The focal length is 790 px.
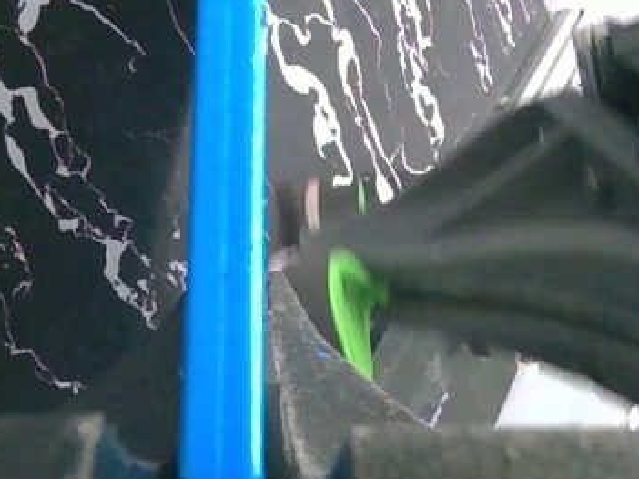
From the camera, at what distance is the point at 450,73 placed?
0.494 m

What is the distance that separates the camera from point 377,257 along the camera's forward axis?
8.02 inches

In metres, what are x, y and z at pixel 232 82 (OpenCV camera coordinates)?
(-0.007, -0.013, 0.065)

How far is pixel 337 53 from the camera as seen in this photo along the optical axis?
381 millimetres

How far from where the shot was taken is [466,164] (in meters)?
0.219

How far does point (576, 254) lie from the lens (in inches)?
6.56

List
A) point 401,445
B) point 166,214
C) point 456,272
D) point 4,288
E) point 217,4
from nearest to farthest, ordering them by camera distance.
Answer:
point 401,445, point 217,4, point 456,272, point 4,288, point 166,214

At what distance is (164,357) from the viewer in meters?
0.098

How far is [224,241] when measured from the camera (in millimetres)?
63

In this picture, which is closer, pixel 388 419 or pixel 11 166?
pixel 388 419

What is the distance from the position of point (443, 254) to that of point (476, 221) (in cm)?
1.7

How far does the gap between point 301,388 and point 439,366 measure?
0.373 meters

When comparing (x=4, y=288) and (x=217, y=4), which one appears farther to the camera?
(x=4, y=288)

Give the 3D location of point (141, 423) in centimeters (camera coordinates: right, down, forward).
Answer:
(-1.8, 1.8, 7.8)

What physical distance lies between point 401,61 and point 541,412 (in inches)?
11.31

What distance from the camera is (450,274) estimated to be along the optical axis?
19.3cm

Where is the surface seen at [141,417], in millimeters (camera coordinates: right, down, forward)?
(-18, 18, 79)

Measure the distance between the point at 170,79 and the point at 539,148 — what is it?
0.460 feet

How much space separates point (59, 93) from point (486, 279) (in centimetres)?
14.3

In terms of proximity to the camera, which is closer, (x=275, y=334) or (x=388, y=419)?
(x=388, y=419)

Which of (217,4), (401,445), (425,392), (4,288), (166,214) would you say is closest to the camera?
(401,445)

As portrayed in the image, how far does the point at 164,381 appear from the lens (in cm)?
9.0
